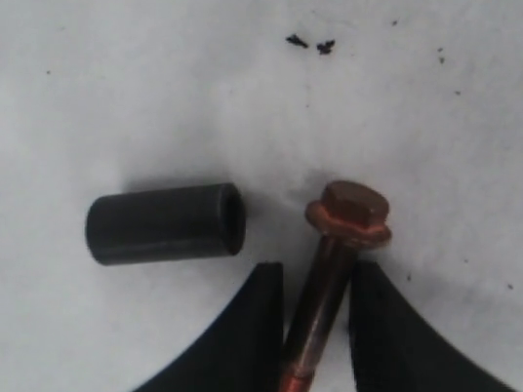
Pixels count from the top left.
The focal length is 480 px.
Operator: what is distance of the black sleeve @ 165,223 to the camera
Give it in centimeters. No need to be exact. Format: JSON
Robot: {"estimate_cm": 11}
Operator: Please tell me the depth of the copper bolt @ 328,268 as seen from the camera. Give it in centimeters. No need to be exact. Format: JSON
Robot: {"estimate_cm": 11}
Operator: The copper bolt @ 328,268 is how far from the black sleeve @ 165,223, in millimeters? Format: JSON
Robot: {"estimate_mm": 37}
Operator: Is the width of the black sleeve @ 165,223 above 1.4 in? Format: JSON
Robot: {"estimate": false}
